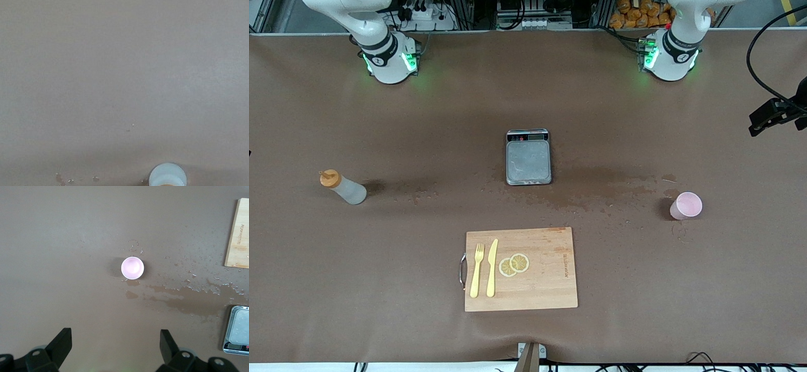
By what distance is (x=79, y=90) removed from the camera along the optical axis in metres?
0.629

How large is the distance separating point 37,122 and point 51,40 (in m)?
0.157

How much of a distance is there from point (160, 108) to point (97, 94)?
120 millimetres

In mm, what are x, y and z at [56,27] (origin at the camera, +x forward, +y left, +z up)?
(640, 124, 120)

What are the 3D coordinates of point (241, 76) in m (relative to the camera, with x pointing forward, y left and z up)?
(0.587, -0.219, 0.031)

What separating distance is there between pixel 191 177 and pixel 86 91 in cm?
25.8

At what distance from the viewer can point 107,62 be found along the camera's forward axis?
24.56 inches

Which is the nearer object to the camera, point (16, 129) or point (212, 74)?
point (212, 74)

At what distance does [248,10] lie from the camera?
59.0 centimetres

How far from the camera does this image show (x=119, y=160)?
61.3cm

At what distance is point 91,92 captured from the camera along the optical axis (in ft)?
2.053

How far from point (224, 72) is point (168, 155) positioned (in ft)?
0.621

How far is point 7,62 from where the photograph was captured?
25.60 inches

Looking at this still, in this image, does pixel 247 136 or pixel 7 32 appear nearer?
pixel 247 136

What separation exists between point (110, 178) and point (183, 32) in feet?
1.011

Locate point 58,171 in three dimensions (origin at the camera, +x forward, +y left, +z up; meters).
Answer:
(0.628, 0.124, -0.151)

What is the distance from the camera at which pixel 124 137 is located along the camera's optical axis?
0.613 m

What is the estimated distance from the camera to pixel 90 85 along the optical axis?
626 millimetres

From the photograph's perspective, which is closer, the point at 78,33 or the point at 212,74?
the point at 212,74

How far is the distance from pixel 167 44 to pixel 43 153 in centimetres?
31.3

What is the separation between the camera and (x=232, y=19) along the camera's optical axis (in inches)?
23.38
